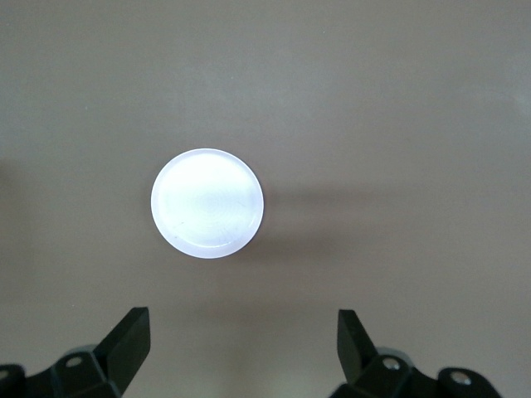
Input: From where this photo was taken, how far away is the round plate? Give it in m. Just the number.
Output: 0.543
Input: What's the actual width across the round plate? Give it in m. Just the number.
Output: 0.186
